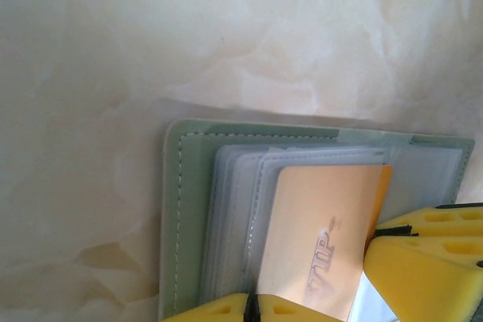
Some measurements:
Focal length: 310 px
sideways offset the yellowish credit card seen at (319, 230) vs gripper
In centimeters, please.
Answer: right by 2.2 centimeters
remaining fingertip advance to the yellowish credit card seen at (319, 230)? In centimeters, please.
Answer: around 1.8 centimeters
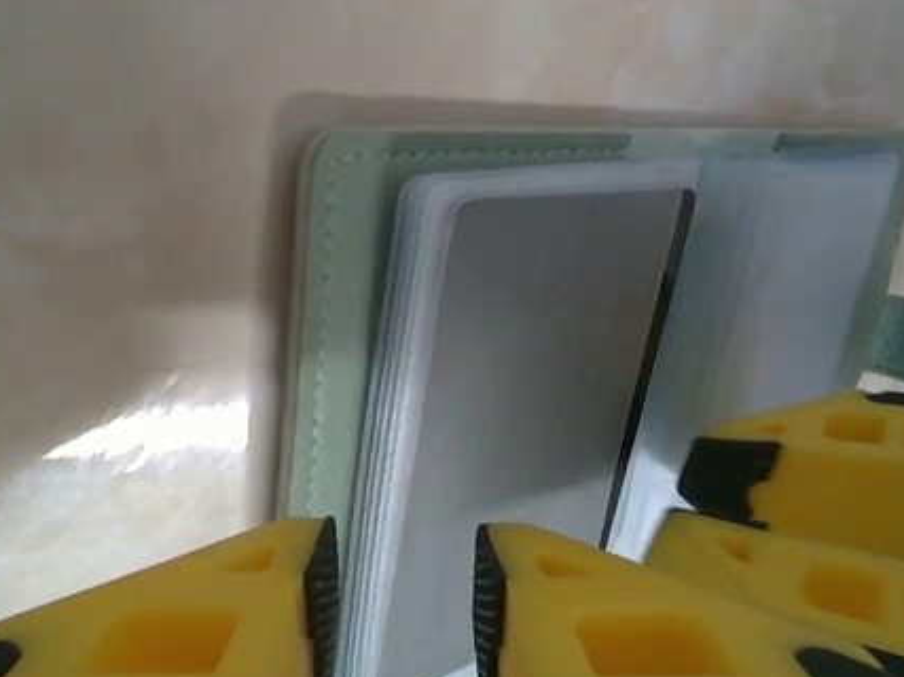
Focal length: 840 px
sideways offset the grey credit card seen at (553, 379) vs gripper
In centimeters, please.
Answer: right by 2.4 centimeters
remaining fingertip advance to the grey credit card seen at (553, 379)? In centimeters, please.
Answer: around 4.6 centimeters
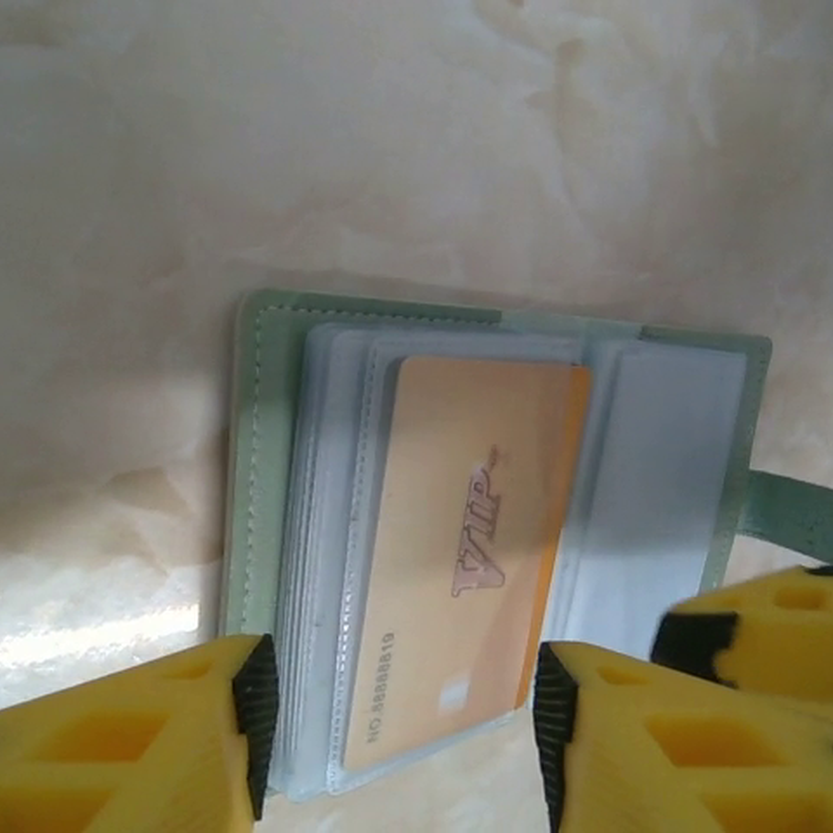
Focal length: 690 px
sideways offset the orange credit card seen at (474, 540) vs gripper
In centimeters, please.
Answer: right by 1.4 centimeters
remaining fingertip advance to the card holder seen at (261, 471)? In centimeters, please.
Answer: around 4.0 centimeters
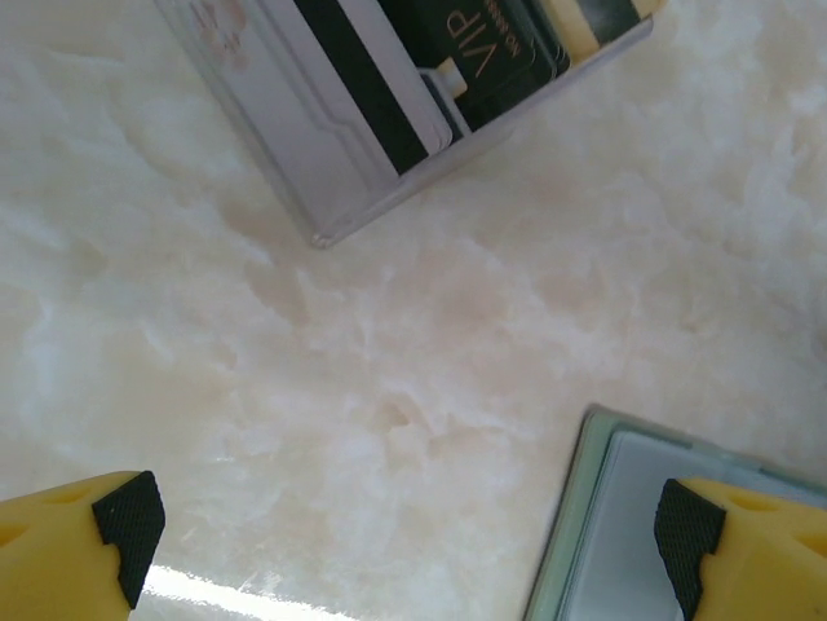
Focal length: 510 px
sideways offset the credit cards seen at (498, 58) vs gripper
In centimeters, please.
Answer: right by 2.6 centimeters
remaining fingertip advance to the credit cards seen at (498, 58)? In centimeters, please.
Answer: around 9.9 centimeters
